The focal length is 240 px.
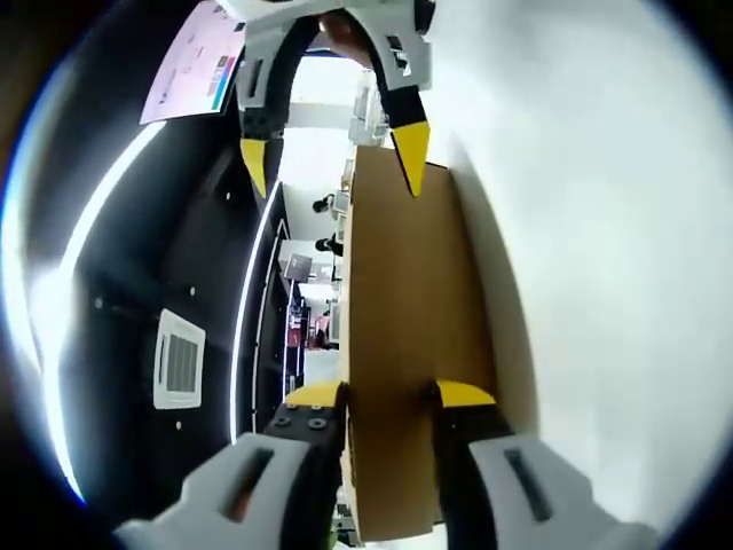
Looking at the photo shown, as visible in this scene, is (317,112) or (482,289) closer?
(482,289)

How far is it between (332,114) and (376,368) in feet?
17.406

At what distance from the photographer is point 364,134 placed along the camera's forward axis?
125.31 inches

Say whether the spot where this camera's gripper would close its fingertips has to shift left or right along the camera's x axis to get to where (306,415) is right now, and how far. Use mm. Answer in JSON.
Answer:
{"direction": "left", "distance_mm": 28}

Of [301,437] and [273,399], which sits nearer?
[301,437]

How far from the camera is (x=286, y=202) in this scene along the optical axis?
5.915 metres

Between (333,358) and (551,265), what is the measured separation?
3.584 ft

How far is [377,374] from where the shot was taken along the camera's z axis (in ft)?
0.404

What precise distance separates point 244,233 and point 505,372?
4498mm

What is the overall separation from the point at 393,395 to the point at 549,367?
0.084m

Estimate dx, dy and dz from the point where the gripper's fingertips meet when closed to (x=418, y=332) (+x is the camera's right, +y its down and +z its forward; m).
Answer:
(0.023, -0.018, 0.015)

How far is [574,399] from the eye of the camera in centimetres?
7.3

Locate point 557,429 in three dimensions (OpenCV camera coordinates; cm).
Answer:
(8.4, 7.3, 7.7)

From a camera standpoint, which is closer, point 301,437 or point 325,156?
point 301,437

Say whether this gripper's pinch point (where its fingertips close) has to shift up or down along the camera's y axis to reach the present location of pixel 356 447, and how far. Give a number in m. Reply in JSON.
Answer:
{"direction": "down", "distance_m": 0.038}

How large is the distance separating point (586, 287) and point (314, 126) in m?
5.500

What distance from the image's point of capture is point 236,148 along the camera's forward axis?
2996mm

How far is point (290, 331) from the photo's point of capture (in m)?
3.396

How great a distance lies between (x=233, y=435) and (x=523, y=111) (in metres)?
4.581

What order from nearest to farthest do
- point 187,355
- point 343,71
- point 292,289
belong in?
point 187,355, point 343,71, point 292,289

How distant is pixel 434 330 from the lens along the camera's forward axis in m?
0.142

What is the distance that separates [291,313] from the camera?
348.7cm

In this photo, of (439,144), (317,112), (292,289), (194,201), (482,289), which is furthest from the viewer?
(292,289)

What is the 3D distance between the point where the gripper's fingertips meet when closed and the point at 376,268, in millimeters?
61

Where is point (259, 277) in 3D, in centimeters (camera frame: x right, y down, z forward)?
(-272.8, 0.4, 479.6)

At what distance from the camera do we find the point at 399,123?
0.123 m

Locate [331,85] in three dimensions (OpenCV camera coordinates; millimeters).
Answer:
(-1012, -3713, 3489)
